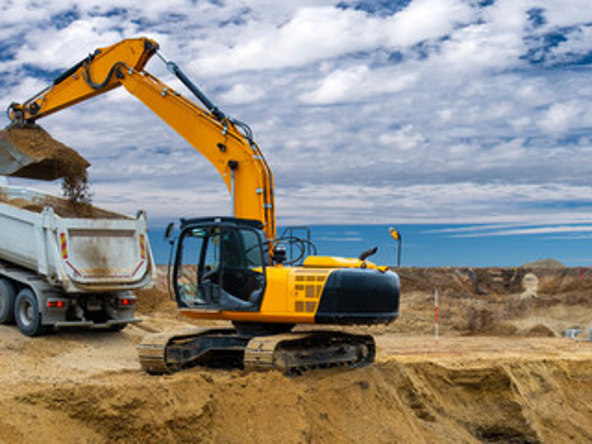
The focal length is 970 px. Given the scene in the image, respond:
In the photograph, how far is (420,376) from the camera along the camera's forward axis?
14272mm

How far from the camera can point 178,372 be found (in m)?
12.5

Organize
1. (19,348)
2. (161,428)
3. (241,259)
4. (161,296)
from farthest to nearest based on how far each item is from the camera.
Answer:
(161,296), (19,348), (241,259), (161,428)

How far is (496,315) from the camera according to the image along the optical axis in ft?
99.0

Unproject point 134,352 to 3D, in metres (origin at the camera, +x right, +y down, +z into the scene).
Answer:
(-2.78, 2.25, 16.97)

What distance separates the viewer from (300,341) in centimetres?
1255

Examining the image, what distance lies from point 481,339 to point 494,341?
3.45 feet

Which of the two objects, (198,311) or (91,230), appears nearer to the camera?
(198,311)

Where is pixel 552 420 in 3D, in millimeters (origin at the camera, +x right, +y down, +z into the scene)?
(3980, 3095, 14766)

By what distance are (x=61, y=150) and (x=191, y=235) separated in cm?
578

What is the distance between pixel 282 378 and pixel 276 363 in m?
0.26

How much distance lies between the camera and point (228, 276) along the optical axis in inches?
489

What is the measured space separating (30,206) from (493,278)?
2375 centimetres

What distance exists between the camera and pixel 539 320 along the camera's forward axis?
30702 millimetres

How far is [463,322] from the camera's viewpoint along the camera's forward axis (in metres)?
29.0

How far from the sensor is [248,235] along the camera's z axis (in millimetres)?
12401

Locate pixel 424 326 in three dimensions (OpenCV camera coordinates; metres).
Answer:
(3.59, 2.92, 26.77)

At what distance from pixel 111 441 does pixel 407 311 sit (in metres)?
20.7

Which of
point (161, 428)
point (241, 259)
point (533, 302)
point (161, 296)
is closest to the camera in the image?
point (161, 428)

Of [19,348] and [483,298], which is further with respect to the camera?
[483,298]

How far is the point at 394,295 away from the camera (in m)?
12.7

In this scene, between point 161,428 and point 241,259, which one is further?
point 241,259

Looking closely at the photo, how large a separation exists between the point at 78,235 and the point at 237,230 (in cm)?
541
